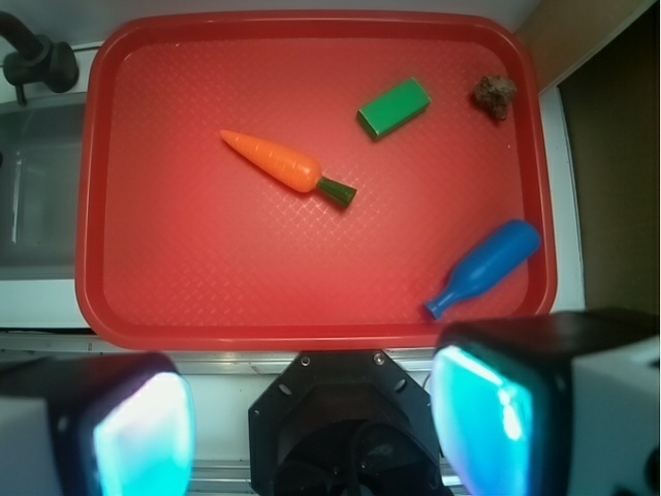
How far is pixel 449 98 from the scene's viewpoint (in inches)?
12.20

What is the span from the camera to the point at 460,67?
0.313m

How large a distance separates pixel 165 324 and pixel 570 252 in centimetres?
37.2

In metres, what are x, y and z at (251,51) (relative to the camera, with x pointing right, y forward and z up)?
(-0.058, 0.311, 0.189)

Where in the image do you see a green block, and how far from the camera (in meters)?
(392,109), 0.294 meters

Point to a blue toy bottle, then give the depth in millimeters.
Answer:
(485, 267), 273 millimeters

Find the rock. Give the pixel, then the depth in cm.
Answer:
[496, 95], 28.6 cm

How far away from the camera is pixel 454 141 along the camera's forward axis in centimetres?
30.7

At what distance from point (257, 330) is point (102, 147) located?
216 millimetres

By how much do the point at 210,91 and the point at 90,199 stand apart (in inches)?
5.66

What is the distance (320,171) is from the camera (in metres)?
0.284

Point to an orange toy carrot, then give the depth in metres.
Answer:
[284,166], 0.280 metres

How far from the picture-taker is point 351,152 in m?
0.304

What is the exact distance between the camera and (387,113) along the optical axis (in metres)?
0.294

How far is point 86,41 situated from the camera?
0.313 meters

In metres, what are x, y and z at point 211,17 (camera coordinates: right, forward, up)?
(-0.095, 0.302, 0.218)

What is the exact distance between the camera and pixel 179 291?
0.291m

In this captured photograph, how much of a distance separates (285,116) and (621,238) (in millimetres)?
306
